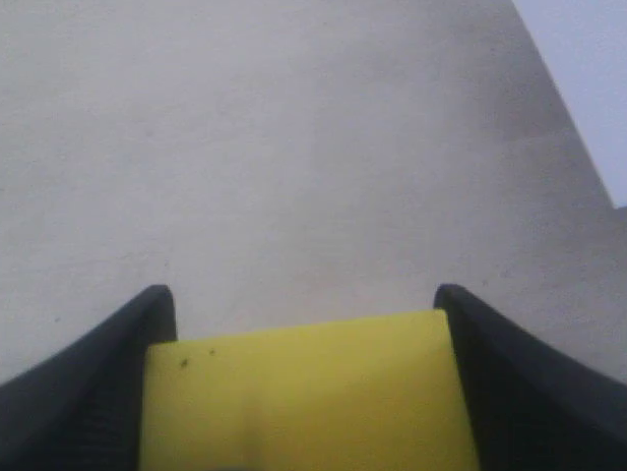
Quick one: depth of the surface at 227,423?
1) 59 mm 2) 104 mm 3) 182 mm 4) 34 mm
2

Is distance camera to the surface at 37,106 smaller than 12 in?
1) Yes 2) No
1

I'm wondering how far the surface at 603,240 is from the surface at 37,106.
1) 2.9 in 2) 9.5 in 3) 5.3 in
2

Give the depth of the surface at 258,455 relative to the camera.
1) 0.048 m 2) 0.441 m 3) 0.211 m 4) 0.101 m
4

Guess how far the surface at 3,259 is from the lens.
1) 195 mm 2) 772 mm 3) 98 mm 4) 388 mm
1

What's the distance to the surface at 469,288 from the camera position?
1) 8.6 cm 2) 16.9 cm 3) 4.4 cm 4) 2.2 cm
2

